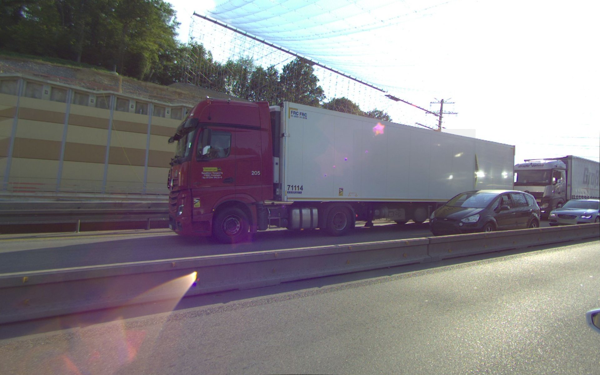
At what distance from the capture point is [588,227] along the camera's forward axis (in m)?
11.7

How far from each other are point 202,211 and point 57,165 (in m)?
43.6

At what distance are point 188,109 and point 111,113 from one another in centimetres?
4409

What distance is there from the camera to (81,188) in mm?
41166

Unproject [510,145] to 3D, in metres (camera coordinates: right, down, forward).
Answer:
(10.77, -2.18, 15.93)

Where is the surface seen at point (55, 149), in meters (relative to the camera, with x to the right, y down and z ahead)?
(-32.24, -5.07, 40.14)

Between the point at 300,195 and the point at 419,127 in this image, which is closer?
the point at 300,195

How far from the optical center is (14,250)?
265 inches

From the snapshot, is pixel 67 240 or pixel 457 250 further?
pixel 67 240

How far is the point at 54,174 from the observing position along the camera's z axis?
39.8 meters

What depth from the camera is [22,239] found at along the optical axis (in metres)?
7.98

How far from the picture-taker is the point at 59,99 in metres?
41.7

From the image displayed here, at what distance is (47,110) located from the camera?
132 feet

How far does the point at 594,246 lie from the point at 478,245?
13.5 feet

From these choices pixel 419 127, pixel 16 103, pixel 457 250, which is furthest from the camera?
pixel 16 103

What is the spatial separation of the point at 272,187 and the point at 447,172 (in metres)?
8.31

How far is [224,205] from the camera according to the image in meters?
8.28

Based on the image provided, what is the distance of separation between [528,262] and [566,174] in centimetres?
1885

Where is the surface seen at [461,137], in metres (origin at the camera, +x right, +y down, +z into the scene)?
(7.16, -2.27, 13.86)

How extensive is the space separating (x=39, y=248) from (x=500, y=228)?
1151 centimetres

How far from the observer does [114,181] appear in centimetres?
4333

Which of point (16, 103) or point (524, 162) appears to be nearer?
point (524, 162)

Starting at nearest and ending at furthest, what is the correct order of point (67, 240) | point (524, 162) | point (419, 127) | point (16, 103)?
1. point (67, 240)
2. point (419, 127)
3. point (524, 162)
4. point (16, 103)
